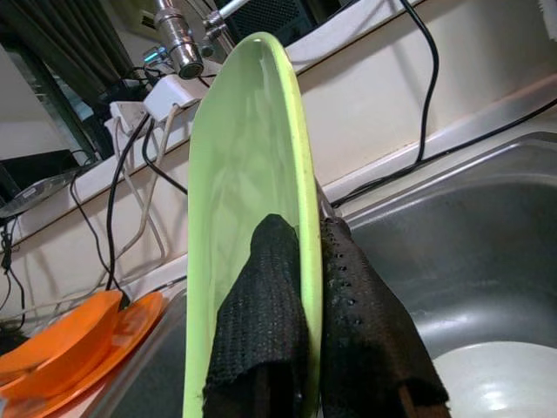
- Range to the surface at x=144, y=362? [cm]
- roughly 41.4 cm
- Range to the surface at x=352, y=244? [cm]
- roughly 7.8 cm
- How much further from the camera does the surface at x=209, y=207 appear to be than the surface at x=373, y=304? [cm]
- roughly 17.5 cm
